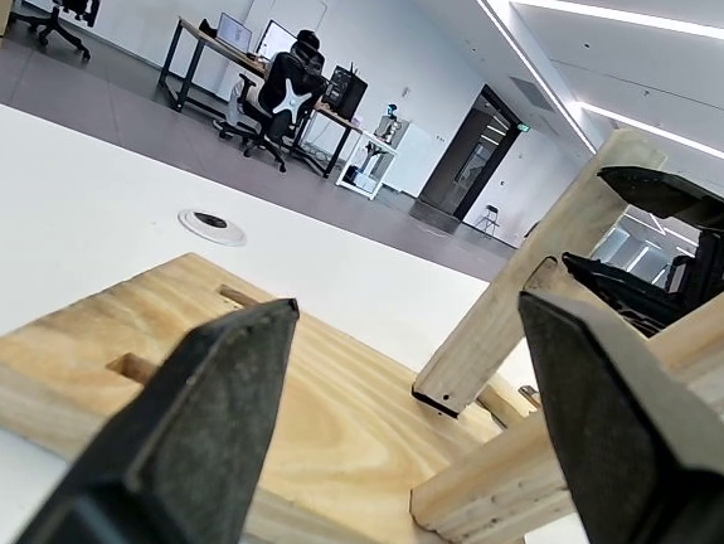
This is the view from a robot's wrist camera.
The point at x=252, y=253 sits 14.9 inches from the camera.
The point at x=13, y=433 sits 5.7 inches from the camera.
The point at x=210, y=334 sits 2.7 inches from the camera.
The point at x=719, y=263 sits 8.6 inches from the camera.
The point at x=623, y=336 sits 2.5 inches from the camera.
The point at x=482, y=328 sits 10.2 inches from the camera.
